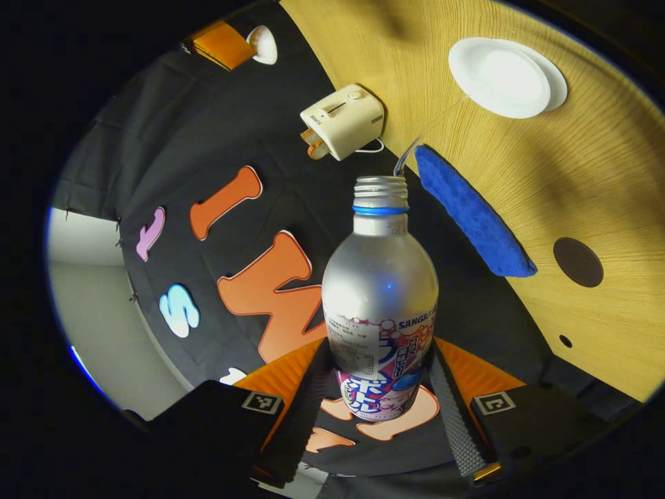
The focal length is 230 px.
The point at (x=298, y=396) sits 79mm from the camera.
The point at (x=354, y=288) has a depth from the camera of 93mm.
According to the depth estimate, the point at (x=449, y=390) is 69mm from the camera.
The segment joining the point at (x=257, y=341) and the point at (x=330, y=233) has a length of 412mm.
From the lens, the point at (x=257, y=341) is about 577mm away.
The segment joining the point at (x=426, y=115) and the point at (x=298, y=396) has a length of 415mm.
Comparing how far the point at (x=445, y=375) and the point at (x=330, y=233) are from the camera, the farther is the point at (x=330, y=233).
